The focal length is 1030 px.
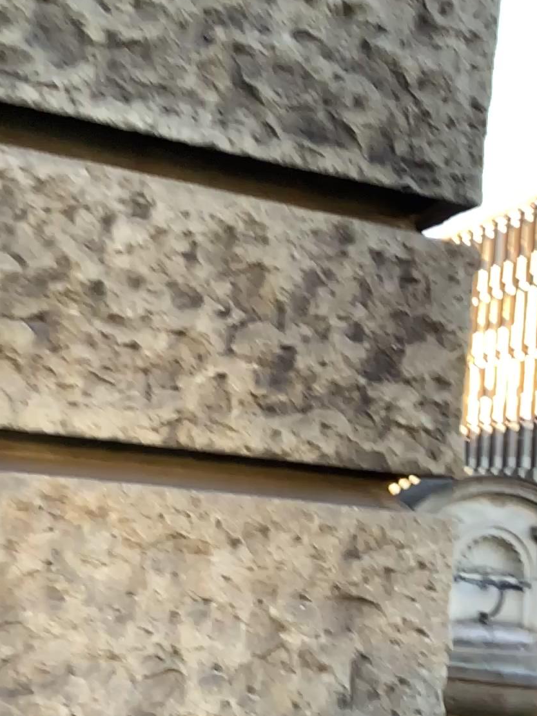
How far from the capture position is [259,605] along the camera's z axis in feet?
5.53

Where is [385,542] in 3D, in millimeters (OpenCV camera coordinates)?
(200, 316, 1762)

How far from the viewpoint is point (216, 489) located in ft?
5.57

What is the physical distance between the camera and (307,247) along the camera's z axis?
70.3 inches

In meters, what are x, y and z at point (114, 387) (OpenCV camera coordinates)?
(-0.24, 0.05, 1.65)

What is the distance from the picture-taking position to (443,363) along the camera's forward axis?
1.85 metres

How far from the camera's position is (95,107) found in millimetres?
1691

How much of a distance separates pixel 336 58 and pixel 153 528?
884mm

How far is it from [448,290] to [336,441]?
351mm

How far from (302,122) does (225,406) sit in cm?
52

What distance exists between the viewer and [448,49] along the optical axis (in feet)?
6.34

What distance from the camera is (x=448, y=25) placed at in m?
1.94

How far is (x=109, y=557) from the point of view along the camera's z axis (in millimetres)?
1619

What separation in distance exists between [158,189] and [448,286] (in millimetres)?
549

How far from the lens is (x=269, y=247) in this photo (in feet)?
5.77

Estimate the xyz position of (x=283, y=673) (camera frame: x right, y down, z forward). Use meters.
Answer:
(0.03, 0.51, 1.69)
